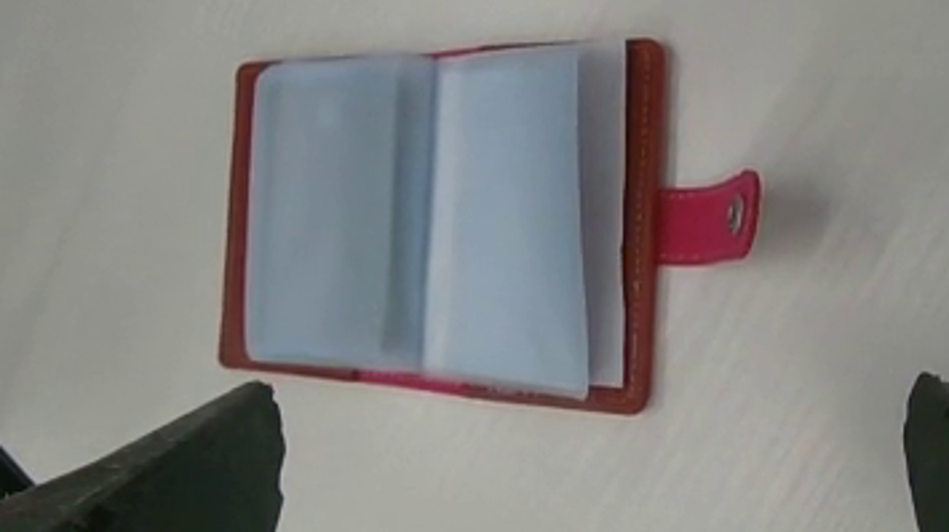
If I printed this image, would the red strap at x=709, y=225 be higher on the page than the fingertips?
Yes.

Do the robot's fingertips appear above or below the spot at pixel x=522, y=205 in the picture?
Below.

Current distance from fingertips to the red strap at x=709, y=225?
Approximately 13 centimetres.

